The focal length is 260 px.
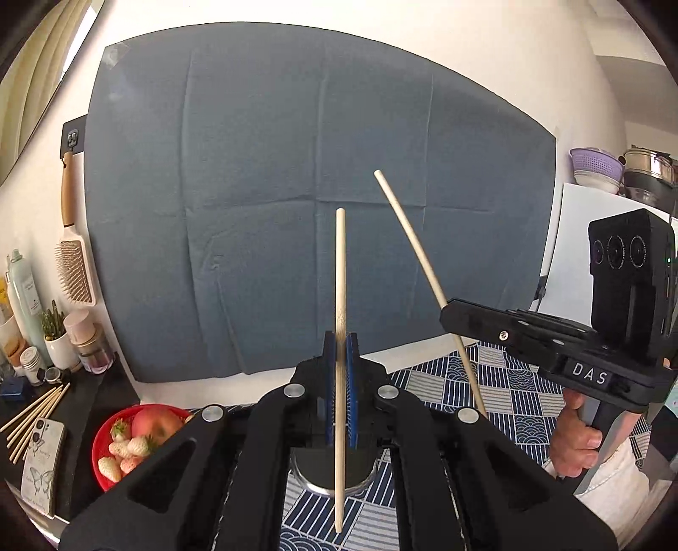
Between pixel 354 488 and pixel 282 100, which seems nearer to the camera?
pixel 354 488

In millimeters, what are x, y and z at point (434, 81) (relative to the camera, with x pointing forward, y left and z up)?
(360, -178, 362)

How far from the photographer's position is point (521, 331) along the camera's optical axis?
113mm

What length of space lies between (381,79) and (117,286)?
543mm

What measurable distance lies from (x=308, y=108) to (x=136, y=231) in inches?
12.25

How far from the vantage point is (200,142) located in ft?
0.94

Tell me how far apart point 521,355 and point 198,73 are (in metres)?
0.46

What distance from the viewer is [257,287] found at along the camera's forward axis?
393 mm

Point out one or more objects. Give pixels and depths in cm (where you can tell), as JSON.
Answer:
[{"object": "chopstick", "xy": [340, 297], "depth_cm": 13.5}, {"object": "red fruit bowl", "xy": [106, 449]}]

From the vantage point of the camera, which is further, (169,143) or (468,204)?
(468,204)

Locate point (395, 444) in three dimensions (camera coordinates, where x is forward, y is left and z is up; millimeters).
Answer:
(60, -16, -47)

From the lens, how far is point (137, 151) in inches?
10.04

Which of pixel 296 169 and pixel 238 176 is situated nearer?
pixel 238 176

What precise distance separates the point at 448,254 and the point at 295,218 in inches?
12.69

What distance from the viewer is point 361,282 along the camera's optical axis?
0.45 meters

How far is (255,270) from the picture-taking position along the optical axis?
1.253 ft

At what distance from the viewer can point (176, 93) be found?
244 millimetres

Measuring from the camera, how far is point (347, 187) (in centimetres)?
38.5
